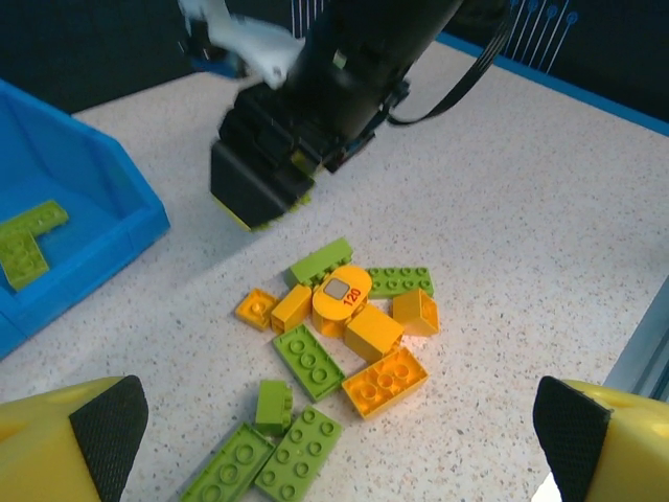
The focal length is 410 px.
Question: Give the depth of the surface at [294, 373] relative to the camera.
[a] 21.4 centimetres [b] 33.3 centimetres
Answer: b

Question: Give the depth of the surface at [30, 370] relative to the camera.
[a] 33.1 centimetres [b] 51.5 centimetres [c] 21.3 centimetres
Answer: a

Question: Give the depth of the surface at [212, 280] relative to the camera.
[a] 27.1 centimetres [b] 39.9 centimetres
Answer: b

Question: Give the depth of the surface at [538, 472] relative to the camera.
[a] 29.8 centimetres [b] 61.2 centimetres [c] 14.6 centimetres
Answer: a

Question: Give the depth of the surface at [494, 344] relative to the camera.
[a] 36.7 centimetres [b] 23.5 centimetres [c] 57.3 centimetres [d] 15.0 centimetres
Answer: a

Question: Give the depth of the surface at [397, 46] relative to the camera.
[a] 94.6 centimetres [b] 19.9 centimetres [c] 206.1 centimetres [d] 43.4 centimetres
Answer: b

Question: Checking: how far is the surface at [573, 253] from my camera right now?
[a] 44.5 centimetres [b] 11.0 centimetres [c] 22.1 centimetres
Answer: a

Question: What distance separates the surface at [397, 46] from the surface at [494, 344]?
[a] 39.8 centimetres [b] 27.5 centimetres
Answer: b

